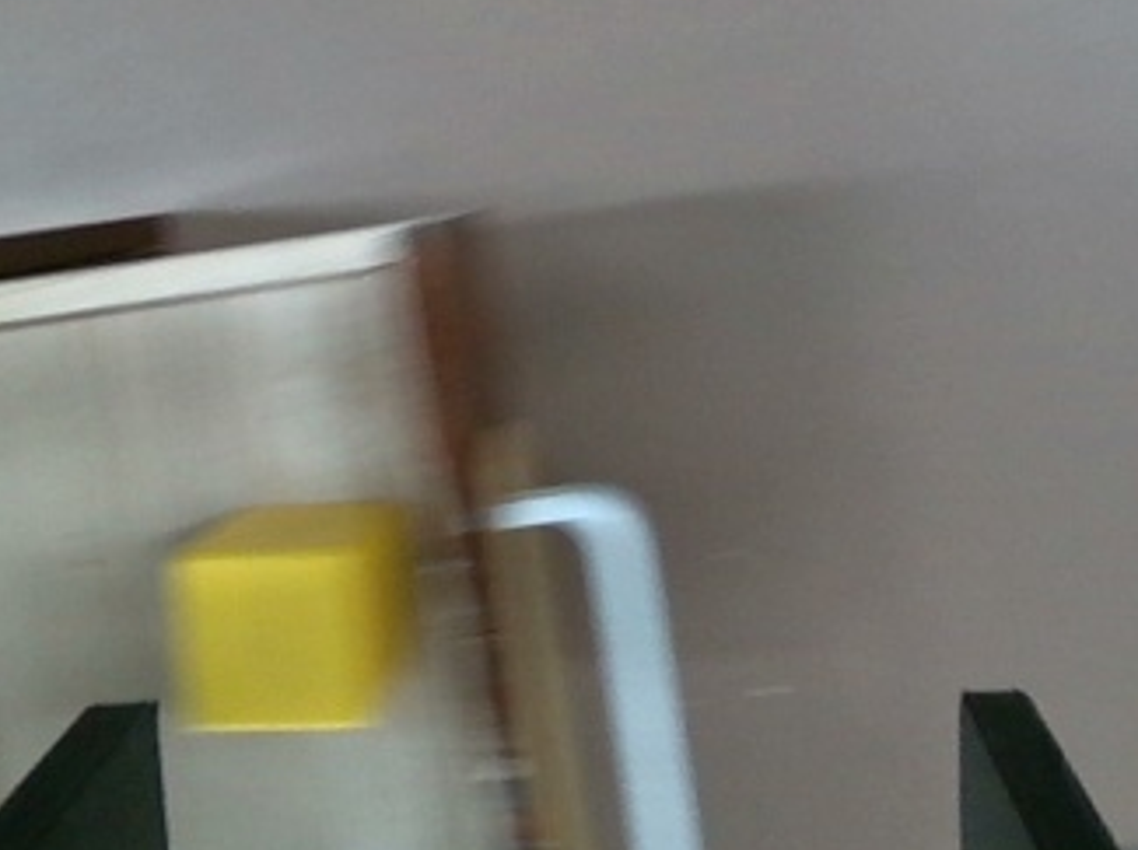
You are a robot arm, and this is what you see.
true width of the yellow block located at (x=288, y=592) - 0.068 metres
